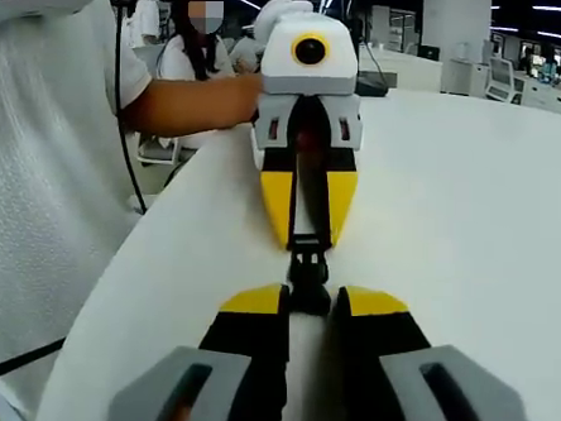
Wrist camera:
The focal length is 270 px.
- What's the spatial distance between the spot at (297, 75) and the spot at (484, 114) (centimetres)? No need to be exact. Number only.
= 49
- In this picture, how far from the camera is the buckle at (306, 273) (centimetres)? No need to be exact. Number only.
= 14
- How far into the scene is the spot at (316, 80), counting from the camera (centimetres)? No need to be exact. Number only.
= 15
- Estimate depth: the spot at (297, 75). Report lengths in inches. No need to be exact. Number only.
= 6
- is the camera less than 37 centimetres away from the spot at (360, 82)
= no
